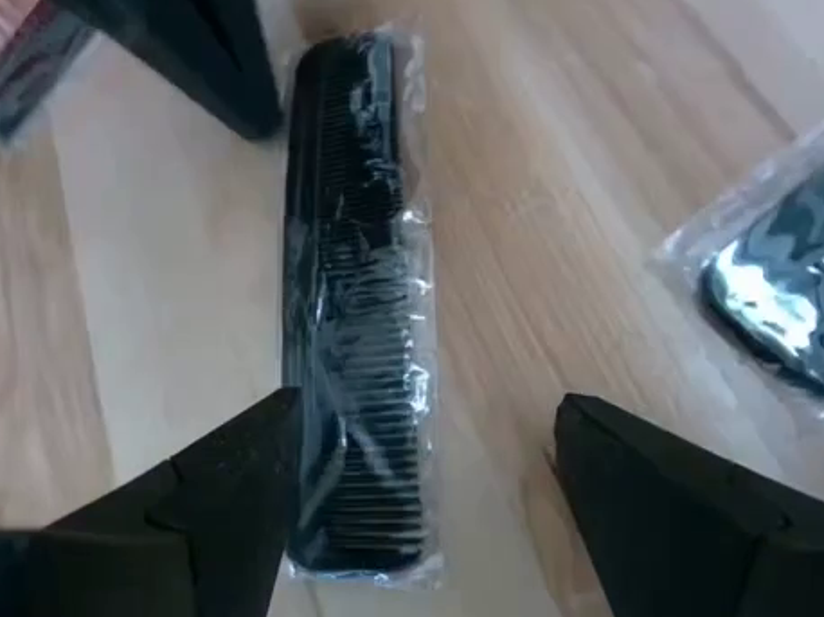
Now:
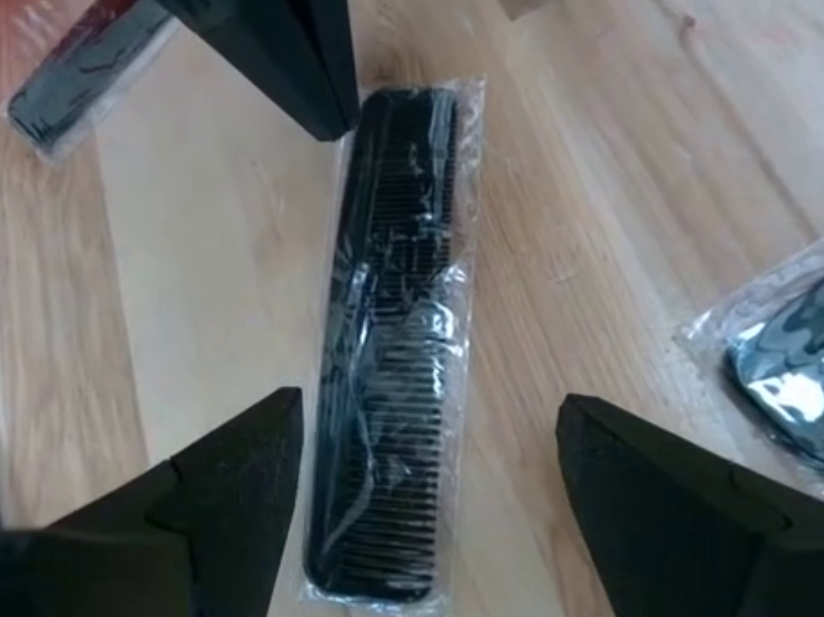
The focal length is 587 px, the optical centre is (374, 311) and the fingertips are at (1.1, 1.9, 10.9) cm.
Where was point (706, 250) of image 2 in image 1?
[674, 167]
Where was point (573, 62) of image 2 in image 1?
out of view
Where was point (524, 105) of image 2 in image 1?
[466, 34]
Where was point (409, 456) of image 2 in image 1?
[382, 414]
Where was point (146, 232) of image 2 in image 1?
[101, 214]
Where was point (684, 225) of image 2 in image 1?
[650, 143]
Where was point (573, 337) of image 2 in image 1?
[536, 273]
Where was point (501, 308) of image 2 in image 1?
[459, 249]
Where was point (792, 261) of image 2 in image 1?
[767, 167]
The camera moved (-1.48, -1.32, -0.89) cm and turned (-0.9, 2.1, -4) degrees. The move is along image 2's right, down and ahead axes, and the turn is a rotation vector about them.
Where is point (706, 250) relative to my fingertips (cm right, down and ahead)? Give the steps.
Match in image 1: (674, 167)
Lens distortion: small
Corrected for the turn = (674, 167) rotated by (0.9, -2.1, 4) degrees = (658, 180)
Disparity in y = 180 - 250 = -70 px
Pixels from centre = 180 - 311 = -131 px
Depth = (focal length * move down - pixels from centre * move ahead) / disparity = (587 * (-1.32) - (-131) * (-0.89)) / (-70) = (-774.84 - 116.59) / (-70) = -891.43 / (-70) = 12.7 cm
Right of the camera = (x - centre x) * depth / focal length = (706 - 374) * 12.7 / 587 = 7.2 cm
Down from the camera = (y - centre y) * depth / focal length = (250 - 311) * 12.7 / 587 = -1.3 cm
From the fingertips = (right, down, depth) - fingertips = (7.2, -1.3, 12.7) - (1.1, 1.9, 10.9) = (6.1, -3.2, 1.8) cm
If I closed now, would that point be between the fingertips? no
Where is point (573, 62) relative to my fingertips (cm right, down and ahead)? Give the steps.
Match in image 1: out of view, so can't triangulate
Depth by eye ≈ 14.6 cm
Right of the camera = (x - centre x) * depth / focal length = (573 - 374) * 14.6 / 587 = 4.9 cm
Down from the camera = (y - centre y) * depth / focal length = (62 - 311) * 14.6 / 587 = -6.2 cm
From the fingertips = (right, down, depth) - fingertips = (4.9, -6.2, 14.6) - (1.1, 1.9, 10.9) = (3.8, -8.1, 3.7) cm
If I closed now, would that point be between the fingertips? no
